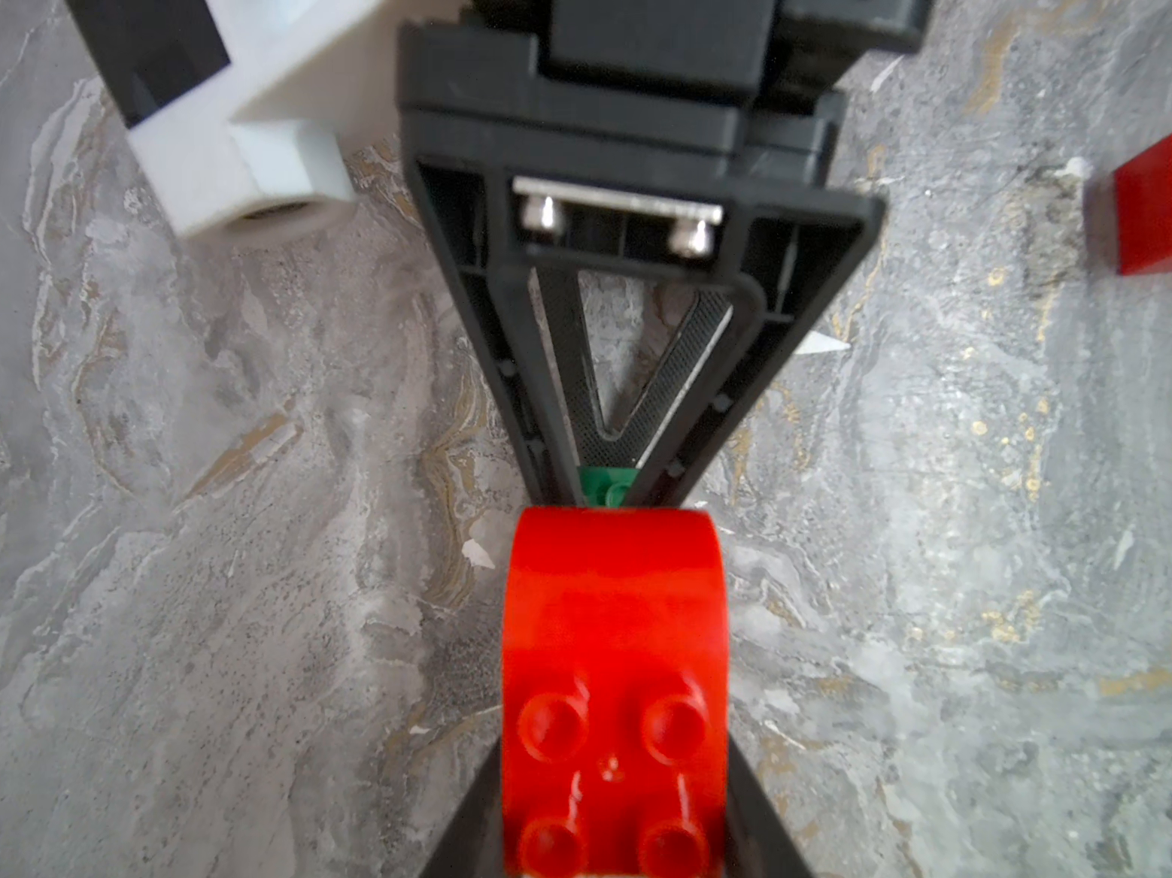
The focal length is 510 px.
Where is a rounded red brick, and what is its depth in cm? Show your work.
Position in the image: (609, 664)
Endpoints: (503, 697), (727, 699)
Apparent size = √((727 - 503)² + (699 - 697)²) = 224 px
Actual size ≈ 3.1 cm
Distance from the camera = focal length × actual size / apparent size = 510 × 3.1 / 224 = 7.1 cm
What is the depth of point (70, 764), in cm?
19.0
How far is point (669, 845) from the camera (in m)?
0.07
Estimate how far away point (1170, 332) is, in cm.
15.6
